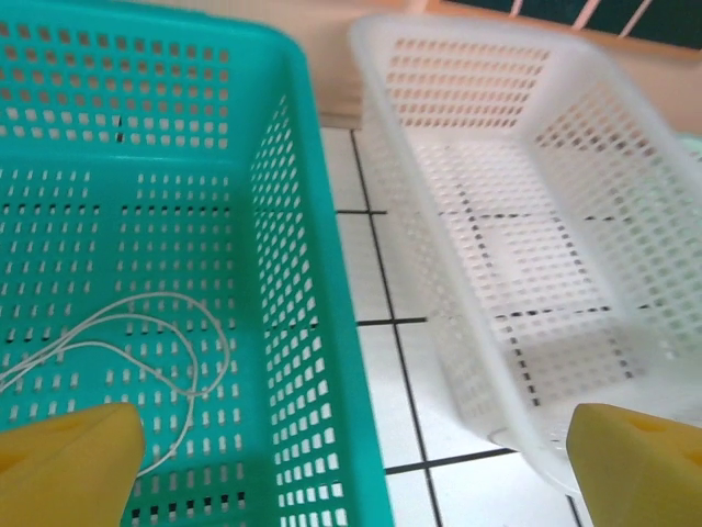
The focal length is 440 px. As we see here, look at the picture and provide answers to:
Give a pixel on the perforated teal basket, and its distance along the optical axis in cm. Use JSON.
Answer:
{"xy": [318, 329], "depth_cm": 20.6}

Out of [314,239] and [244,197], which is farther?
[244,197]

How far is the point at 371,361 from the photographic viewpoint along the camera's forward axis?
305 mm

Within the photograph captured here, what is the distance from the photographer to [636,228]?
0.38 m

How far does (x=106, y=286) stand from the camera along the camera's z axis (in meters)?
0.28

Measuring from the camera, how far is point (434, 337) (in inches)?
12.33

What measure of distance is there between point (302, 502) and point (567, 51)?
43.7 cm

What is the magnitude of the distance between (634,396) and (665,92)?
0.37 meters

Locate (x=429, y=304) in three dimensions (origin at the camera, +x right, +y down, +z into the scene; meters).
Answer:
(0.057, 0.027, 0.305)

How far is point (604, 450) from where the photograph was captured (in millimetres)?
82

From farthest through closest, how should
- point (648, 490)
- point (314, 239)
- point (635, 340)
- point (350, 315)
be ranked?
1. point (635, 340)
2. point (314, 239)
3. point (350, 315)
4. point (648, 490)

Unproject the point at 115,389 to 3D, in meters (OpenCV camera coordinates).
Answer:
(-0.136, 0.072, 0.250)

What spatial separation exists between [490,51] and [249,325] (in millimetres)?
315

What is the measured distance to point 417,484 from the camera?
27.2cm

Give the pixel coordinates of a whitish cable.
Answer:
(165, 294)

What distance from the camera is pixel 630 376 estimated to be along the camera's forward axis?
1.148 ft

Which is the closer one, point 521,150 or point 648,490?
point 648,490

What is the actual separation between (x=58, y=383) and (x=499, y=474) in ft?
0.92

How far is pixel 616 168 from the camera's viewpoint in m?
0.39
